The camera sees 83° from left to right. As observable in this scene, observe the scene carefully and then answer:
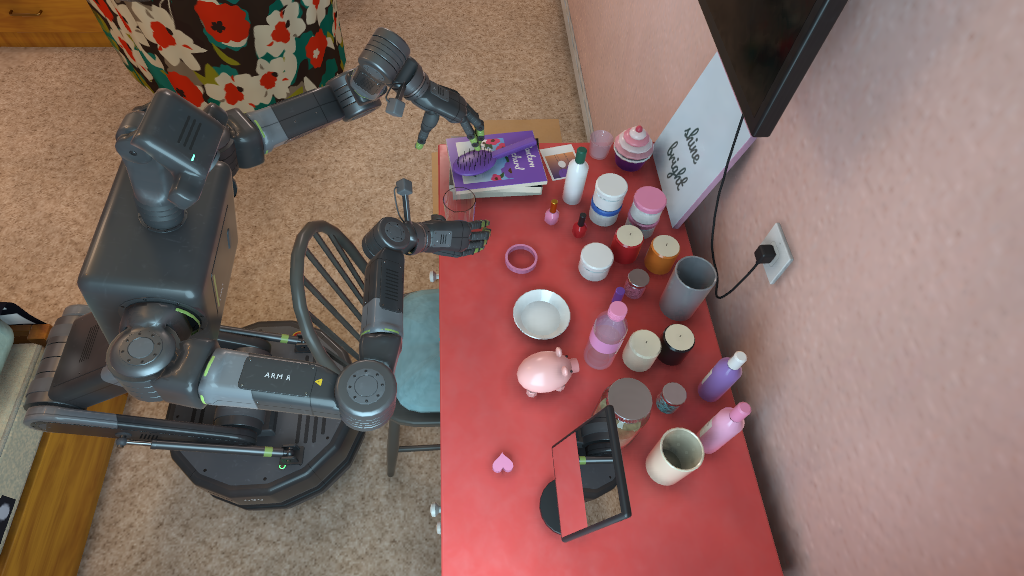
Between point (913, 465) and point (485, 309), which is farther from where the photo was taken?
point (485, 309)

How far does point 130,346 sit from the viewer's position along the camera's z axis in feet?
2.802

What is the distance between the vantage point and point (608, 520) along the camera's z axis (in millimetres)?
773

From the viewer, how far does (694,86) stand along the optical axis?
1340 mm

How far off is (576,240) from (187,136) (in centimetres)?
81.4

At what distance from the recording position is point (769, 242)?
109.1 cm

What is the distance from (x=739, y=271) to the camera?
123.2 centimetres

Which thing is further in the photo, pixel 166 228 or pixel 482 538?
pixel 482 538

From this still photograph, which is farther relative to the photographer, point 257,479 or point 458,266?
point 257,479

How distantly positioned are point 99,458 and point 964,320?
207.5 centimetres

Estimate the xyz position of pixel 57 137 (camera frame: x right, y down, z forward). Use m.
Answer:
(-1.886, -0.624, 2.425)

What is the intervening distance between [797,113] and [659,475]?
2.207 ft

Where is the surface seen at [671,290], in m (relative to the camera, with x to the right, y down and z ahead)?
(0.325, 0.005, 1.189)

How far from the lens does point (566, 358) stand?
112.4 cm

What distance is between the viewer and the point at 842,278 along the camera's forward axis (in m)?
0.899

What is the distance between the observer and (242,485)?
1513 millimetres

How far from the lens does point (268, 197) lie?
2321 mm

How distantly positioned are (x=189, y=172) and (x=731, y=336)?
3.513 feet

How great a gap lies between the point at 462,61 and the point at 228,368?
2292 mm

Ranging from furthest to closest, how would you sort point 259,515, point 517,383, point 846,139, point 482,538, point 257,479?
point 259,515 > point 257,479 > point 517,383 > point 482,538 > point 846,139

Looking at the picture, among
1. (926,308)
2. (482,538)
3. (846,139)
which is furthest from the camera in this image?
(482,538)

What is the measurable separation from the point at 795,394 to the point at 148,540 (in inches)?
68.38

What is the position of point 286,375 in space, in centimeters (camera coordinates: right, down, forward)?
(-34.6, 13.4, 89.6)
